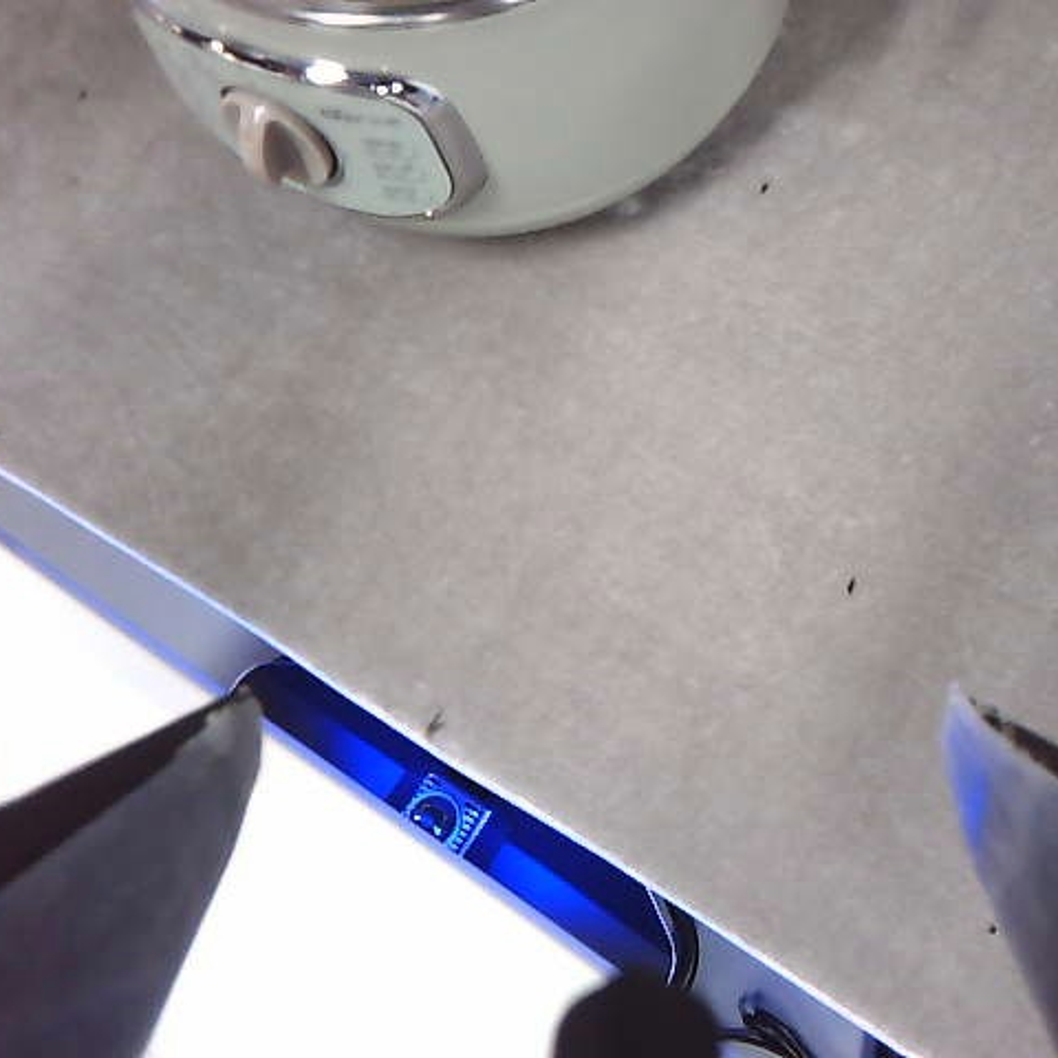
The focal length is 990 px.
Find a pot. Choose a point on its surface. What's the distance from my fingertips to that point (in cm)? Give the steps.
Where the fingertips would meet: at (623, 717), depth ≈ 13.4 cm
Pot: at (563, 109), depth ≈ 32.0 cm
Forward = object depth - fingertip depth = 32.0 - 13.4 = 18.6 cm
Right of the fingertips ≈ -1.9 cm
Down from the fingertips ≈ -16.0 cm
Total distance = sqrt(forward^2 + right^2 + down^2) = sqrt(18.6^2 + (-1.9)^2 + (-16.0)^2) = 24.6 cm
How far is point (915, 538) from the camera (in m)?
0.368
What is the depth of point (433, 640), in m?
0.374
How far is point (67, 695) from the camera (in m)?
0.380
